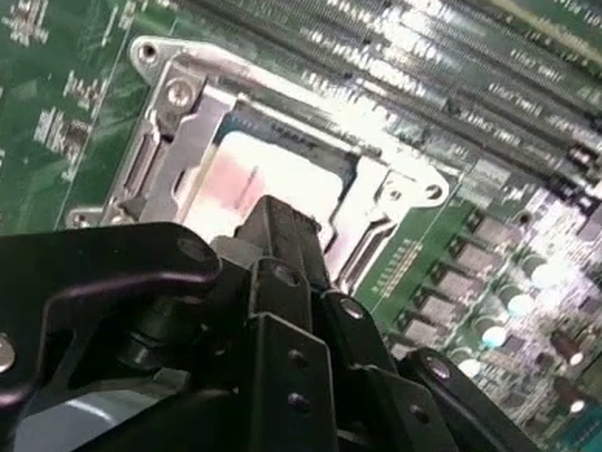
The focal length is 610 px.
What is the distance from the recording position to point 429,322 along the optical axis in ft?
0.698

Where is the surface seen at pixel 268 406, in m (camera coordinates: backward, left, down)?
(-0.078, 0.004, 0.023)

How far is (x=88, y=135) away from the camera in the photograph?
0.178 m

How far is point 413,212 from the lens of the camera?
0.656ft

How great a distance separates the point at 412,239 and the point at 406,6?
7.1cm

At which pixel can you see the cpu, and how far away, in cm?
(242,181), 18.1 cm

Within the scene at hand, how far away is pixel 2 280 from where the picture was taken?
3.03 inches

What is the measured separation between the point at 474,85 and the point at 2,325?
15.0cm

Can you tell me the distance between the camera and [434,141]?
189 mm

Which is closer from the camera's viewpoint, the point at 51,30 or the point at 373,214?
the point at 51,30

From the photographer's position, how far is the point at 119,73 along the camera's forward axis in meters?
0.172

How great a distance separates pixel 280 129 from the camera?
0.179 m

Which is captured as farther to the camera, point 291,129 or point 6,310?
point 291,129

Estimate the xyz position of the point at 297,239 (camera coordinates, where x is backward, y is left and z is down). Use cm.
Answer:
(-14.6, 0.1, 0.3)

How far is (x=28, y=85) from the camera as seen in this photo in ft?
0.560

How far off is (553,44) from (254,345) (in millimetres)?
137

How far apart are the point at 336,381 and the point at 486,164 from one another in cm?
11.2
